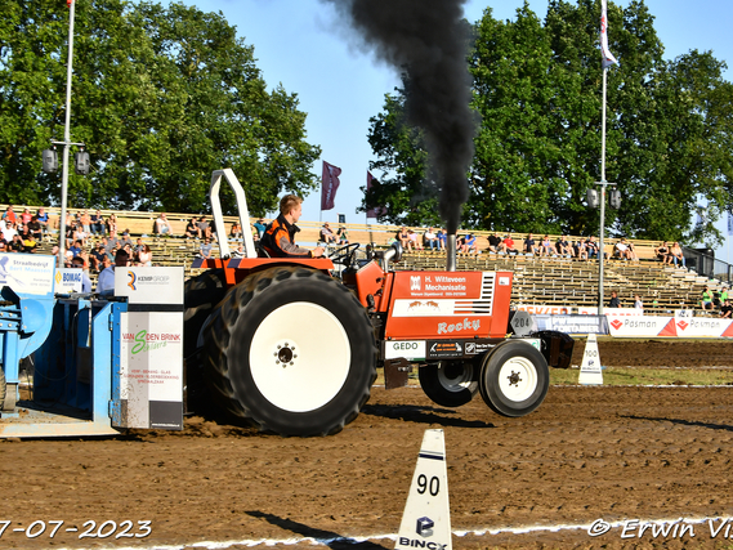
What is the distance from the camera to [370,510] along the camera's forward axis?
4.78m

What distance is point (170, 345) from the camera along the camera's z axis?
6.33 m

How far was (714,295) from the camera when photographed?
1318 inches

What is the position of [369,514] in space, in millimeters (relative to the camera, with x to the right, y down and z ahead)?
(15, 1368, 4703)

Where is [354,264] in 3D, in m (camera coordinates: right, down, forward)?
(-0.11, -0.09, 7.59)

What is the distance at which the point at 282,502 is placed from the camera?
4.88 metres

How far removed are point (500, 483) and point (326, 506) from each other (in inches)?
50.4

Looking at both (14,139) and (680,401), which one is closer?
(680,401)

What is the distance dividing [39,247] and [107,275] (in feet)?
44.1

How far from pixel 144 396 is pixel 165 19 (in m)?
36.2

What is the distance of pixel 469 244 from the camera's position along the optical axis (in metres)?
29.8

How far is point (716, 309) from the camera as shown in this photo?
105 ft

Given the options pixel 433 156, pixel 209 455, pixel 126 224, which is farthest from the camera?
pixel 126 224

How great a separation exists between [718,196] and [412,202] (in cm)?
1985

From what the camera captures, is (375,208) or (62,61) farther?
(375,208)

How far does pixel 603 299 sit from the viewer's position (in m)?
31.6

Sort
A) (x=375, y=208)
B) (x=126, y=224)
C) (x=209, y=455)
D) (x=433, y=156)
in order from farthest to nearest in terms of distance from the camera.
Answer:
(x=375, y=208) → (x=126, y=224) → (x=433, y=156) → (x=209, y=455)

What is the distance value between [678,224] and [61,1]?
30408 mm

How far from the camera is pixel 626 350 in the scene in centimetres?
1948

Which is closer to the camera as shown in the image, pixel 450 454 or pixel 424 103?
pixel 450 454

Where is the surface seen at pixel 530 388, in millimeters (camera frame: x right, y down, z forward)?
(1537, 1065, 7723)

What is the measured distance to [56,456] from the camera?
589 centimetres

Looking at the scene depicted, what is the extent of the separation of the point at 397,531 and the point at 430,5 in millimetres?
6834
